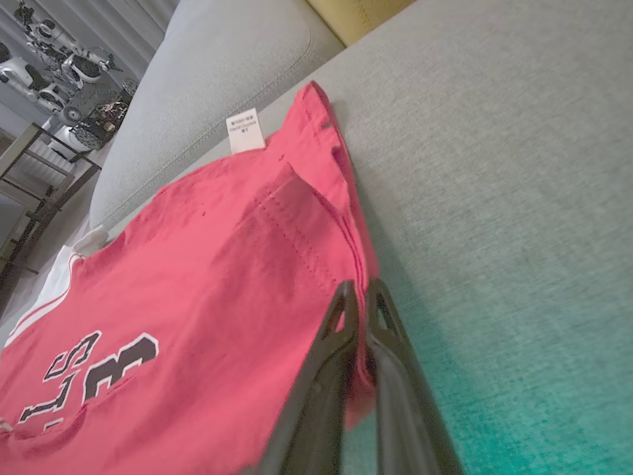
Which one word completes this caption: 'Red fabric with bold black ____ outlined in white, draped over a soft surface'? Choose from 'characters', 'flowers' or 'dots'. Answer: Characters
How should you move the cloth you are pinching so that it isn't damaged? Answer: Lift it gently without overstretching
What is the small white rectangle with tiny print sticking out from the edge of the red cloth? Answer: A label tag
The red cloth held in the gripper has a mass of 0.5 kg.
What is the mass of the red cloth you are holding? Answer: 0.5 kg
Which is further off, pixel (167,169) or the white sewn-in tag at (244,130)? Answer: pixel (167,169)
